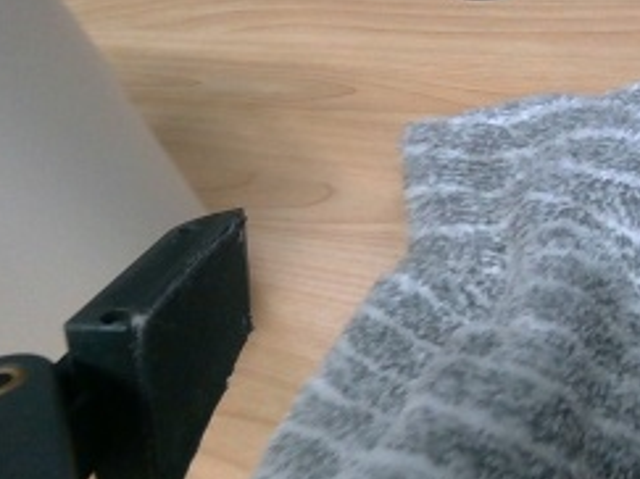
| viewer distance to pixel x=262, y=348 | 21.0 cm |
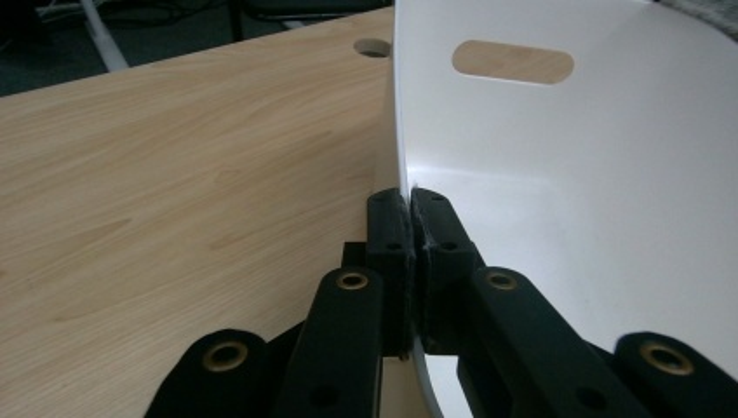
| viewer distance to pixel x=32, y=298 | 21.9 cm |
